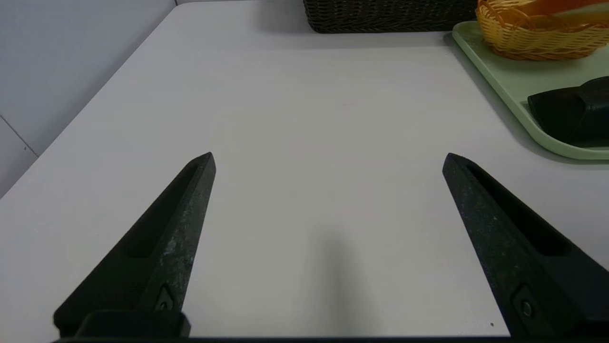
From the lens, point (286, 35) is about forty-three centimetres away.
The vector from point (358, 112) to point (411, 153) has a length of seven centimetres.
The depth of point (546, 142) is twenty-four centimetres.
